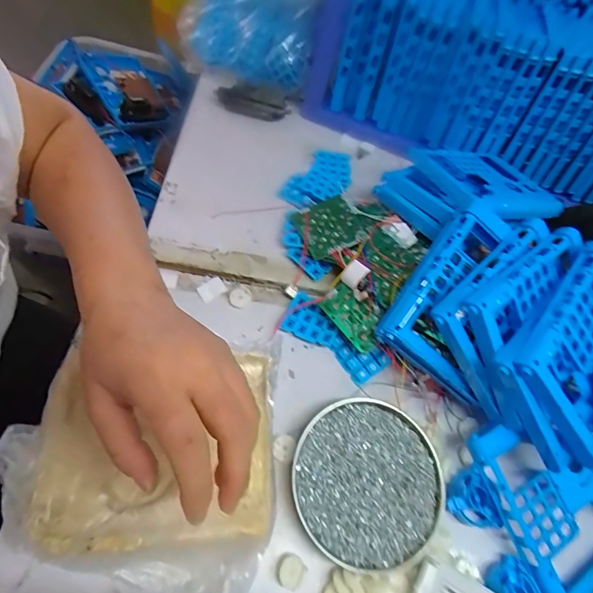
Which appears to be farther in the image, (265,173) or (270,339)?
(265,173)

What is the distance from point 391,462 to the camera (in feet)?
1.21

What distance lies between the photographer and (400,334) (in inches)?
14.29

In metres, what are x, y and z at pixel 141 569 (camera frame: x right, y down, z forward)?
(-0.118, 0.207, 0.297)

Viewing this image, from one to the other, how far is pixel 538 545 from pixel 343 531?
17.8 centimetres

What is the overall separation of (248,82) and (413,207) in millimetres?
305

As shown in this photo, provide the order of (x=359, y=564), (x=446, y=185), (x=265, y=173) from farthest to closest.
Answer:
1. (x=265, y=173)
2. (x=446, y=185)
3. (x=359, y=564)

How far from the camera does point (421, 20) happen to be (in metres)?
0.44

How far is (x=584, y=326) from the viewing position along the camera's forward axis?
342mm

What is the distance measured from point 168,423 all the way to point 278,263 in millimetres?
275

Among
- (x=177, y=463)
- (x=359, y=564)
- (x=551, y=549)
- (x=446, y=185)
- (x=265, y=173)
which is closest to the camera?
(x=177, y=463)

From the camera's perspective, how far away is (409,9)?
43.4 centimetres

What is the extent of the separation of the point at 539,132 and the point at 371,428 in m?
0.45

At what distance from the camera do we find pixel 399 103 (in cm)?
53.4

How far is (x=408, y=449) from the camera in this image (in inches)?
14.70

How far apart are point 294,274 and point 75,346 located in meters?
0.23

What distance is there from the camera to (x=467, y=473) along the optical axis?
382mm

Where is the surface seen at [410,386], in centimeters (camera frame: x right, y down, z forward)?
(12.2, 9.6, 41.9)

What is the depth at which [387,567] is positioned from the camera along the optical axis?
31.8 centimetres

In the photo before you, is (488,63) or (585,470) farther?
(488,63)

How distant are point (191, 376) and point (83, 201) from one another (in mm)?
178

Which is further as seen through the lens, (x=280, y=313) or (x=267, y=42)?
(x=267, y=42)

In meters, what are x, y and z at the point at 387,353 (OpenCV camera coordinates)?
(0.093, 0.058, 0.402)
